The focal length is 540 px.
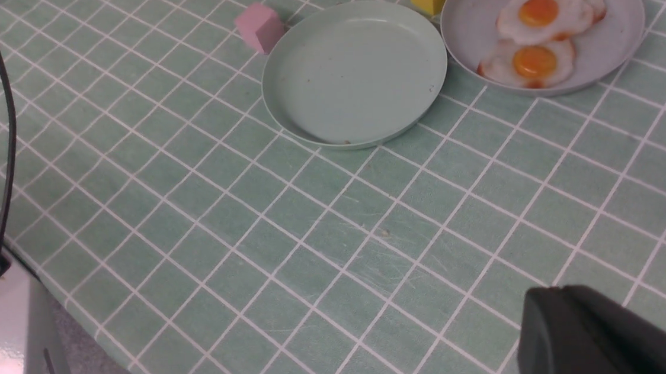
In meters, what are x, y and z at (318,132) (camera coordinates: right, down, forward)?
(-0.014, -0.054, 0.533)

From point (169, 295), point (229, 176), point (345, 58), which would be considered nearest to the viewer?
point (169, 295)

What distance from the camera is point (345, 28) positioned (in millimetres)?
598

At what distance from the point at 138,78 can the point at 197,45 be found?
7.8 centimetres

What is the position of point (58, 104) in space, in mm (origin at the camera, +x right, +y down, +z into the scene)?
(-319, -96, 638)

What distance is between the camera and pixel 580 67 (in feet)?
1.66

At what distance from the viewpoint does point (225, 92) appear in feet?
1.94

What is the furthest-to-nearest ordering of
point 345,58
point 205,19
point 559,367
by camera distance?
point 205,19 > point 345,58 > point 559,367

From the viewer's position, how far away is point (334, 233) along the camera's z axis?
474mm

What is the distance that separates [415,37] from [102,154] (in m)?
0.35

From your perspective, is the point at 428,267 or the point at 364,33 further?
the point at 364,33

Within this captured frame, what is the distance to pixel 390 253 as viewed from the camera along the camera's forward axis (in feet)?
1.49

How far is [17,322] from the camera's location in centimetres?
48.6

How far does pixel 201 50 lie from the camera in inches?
25.02

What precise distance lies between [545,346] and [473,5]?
54.4 cm

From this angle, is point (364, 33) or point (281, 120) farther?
point (364, 33)

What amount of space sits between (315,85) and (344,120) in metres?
0.06

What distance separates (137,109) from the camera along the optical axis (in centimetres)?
60.7

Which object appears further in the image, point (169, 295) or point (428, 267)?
point (169, 295)

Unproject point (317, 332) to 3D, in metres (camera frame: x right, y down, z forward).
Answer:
(-0.012, 0.118, 0.431)

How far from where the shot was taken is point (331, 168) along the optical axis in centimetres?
51.1

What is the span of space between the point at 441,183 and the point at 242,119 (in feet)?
0.73

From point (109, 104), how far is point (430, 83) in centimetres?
36.0
